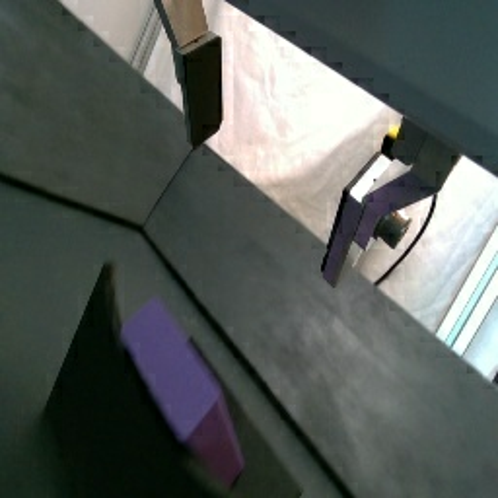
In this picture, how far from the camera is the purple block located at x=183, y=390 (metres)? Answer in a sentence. The z-distance from the camera to the purple block located at x=183, y=390 is 0.126 metres.
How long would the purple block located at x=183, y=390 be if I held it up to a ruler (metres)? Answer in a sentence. The longest visible dimension of the purple block located at x=183, y=390 is 0.104 metres.
